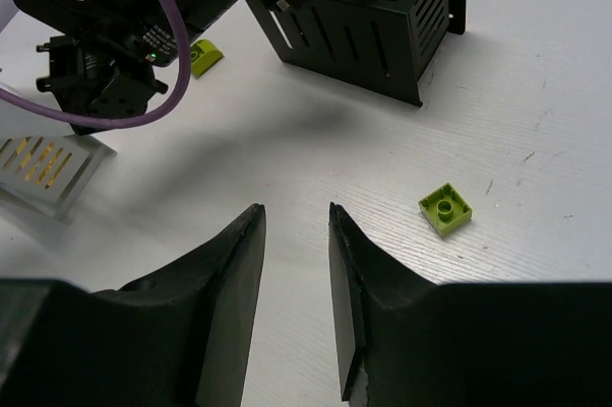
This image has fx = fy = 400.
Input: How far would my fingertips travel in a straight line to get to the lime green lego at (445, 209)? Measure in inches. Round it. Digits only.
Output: 9
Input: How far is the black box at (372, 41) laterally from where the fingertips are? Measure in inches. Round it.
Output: right: 2
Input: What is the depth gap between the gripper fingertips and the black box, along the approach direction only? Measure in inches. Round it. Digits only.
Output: 9
